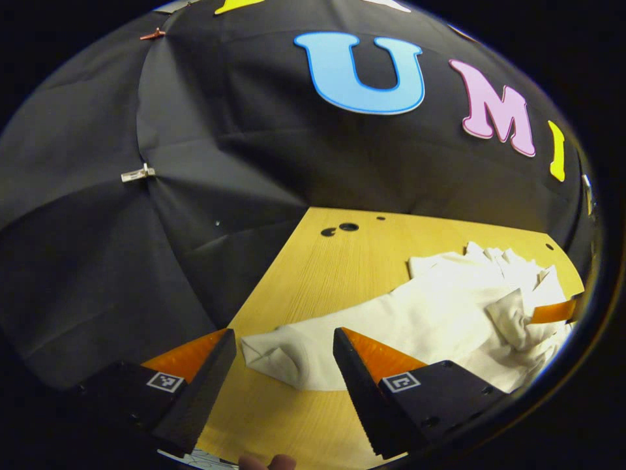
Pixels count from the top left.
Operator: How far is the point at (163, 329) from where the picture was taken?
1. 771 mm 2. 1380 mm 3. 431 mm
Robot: 3.
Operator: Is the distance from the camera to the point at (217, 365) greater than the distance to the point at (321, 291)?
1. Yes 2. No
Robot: 2.
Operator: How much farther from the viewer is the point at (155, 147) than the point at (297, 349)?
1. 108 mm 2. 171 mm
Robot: 2.
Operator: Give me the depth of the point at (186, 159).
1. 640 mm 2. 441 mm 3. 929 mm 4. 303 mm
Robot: 2.
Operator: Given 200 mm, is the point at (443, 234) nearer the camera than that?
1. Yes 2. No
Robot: 2.
